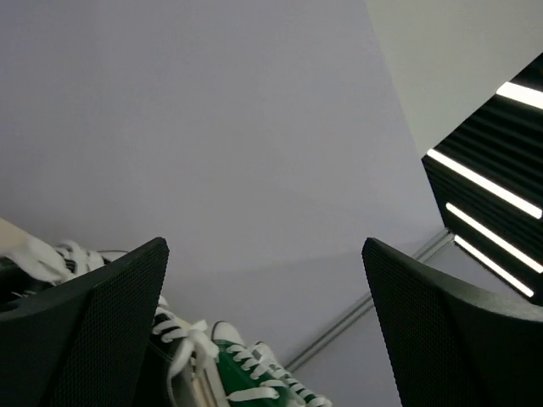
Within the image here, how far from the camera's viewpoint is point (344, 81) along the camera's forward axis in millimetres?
528

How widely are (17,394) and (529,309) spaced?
0.108m

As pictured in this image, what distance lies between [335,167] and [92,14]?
43.1 centimetres

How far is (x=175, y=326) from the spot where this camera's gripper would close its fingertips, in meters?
0.203

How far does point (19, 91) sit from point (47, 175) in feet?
0.339

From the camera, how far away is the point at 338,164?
61.9 centimetres

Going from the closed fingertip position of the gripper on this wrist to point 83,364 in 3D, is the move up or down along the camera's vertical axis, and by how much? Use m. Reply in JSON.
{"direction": "down", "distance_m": 0.022}

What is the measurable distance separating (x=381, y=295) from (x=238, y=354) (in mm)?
332

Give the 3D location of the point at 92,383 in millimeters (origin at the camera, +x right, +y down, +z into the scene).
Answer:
(-48, 47, 87)

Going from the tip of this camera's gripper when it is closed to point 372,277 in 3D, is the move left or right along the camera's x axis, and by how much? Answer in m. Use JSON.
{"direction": "right", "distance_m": 0.046}

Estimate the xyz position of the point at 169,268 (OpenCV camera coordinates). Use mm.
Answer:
(-180, 110, 580)

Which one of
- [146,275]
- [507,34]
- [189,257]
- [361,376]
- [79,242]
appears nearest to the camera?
[146,275]

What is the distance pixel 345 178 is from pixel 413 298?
0.559 metres

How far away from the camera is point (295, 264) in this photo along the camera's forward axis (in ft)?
2.386

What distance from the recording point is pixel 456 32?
595 millimetres

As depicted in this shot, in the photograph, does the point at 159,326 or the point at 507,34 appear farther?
the point at 507,34

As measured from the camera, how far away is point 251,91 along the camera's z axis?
18.55 inches

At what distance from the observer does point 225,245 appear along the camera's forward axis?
61.1 cm

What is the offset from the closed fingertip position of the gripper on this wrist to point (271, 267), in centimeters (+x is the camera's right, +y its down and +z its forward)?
(0.1, 11.2, 54.9)

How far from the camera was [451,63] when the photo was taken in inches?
24.69

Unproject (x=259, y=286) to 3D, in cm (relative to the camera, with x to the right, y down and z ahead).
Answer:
(-2.8, 17.3, 71.5)

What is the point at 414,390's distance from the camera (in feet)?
0.335

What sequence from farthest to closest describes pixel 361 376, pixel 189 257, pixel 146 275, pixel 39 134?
pixel 361 376 → pixel 189 257 → pixel 39 134 → pixel 146 275

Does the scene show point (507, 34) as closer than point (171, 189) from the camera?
No

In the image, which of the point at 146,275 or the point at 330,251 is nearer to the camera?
the point at 146,275

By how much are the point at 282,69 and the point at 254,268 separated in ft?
1.265

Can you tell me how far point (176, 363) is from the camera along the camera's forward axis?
27.9 centimetres
